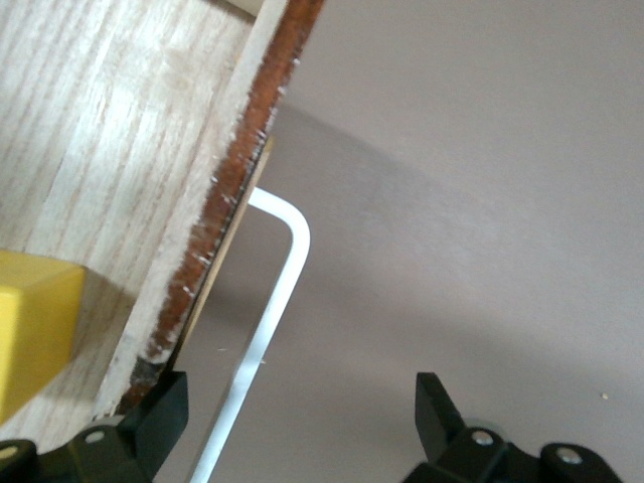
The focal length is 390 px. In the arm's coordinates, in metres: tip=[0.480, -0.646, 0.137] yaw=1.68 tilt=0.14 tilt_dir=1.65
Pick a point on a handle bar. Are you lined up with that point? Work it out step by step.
Handle bar: at (277, 292)
Spot straight below the gripper: (285, 309)
Offset right in the image ≈ -0.007 m
Offset up in the image ≈ 0.014 m
Image right, in the arm's axes = (cos(yaw), sin(yaw)) = (cos(1.68), sin(1.68)) = (-0.109, 0.994)
Image up, in the arm's axes = (-sin(yaw), cos(yaw)) = (-0.994, -0.109)
Move = offset right · image right + offset up · image up = -0.007 · (-0.109, 0.994) + 0.014 · (-0.994, -0.109) = (-0.013, -0.008) m
New position = tip + move = (0.480, -0.646) + (-0.013, -0.008) = (0.467, -0.654) m
Distance to move = √((-0.013)² + (-0.008)²) = 0.015 m
Lined up (within 0.02 m)? 0.015 < 0.02, so yes
